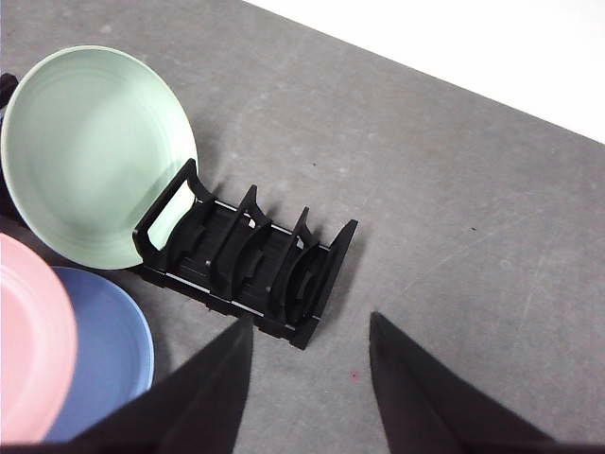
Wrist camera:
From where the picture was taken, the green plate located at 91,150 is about 394 mm away.
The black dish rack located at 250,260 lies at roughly 456 mm from the camera.
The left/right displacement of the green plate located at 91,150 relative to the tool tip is 201 mm to the left.
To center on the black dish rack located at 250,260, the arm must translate left.
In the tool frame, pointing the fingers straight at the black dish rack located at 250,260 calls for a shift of 65 mm to the left and 128 mm down.
